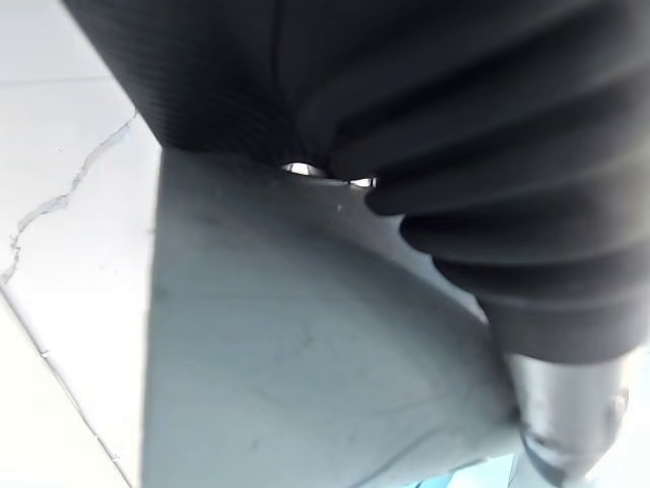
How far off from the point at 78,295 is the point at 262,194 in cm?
56.8

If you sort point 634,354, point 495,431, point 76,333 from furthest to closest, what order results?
point 76,333 → point 495,431 → point 634,354

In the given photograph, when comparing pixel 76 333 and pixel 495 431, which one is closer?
pixel 495 431

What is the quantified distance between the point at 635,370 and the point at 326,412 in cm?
6.5

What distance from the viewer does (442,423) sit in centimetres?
8.1

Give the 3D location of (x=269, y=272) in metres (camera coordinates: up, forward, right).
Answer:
(-0.005, 0.072, -0.015)

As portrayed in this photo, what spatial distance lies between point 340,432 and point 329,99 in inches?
2.79

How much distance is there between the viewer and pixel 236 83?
67mm

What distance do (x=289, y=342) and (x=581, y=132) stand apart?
0.212 feet

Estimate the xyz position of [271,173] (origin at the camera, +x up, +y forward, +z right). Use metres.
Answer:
(0.022, 0.086, -0.018)

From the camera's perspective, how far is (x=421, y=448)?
7.8 cm

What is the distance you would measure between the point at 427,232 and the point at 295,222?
3.3 centimetres

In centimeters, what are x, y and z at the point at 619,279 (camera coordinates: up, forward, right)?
(-0.4, 5.2, 4.8)

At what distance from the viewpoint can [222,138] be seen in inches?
3.18

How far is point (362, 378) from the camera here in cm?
7.5

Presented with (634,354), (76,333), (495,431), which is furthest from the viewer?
(76,333)

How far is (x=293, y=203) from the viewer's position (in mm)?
81

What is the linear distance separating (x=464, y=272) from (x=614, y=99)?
0.116ft

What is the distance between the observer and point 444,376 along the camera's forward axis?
8.2 centimetres

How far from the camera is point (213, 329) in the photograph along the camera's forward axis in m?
0.07

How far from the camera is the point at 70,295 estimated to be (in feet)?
1.58

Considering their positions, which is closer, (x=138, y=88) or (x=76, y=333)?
(x=138, y=88)

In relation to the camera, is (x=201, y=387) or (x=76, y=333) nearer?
(x=201, y=387)
